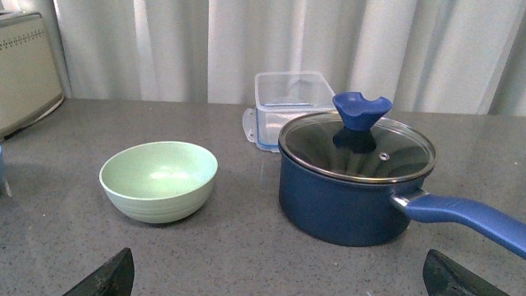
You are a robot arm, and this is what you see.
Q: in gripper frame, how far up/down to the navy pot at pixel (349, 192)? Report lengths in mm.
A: 113 down
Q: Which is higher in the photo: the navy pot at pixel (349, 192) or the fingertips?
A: the navy pot at pixel (349, 192)
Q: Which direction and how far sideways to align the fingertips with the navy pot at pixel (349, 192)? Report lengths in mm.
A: 94 to the right
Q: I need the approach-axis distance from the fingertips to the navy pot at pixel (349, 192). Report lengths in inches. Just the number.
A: 8.4
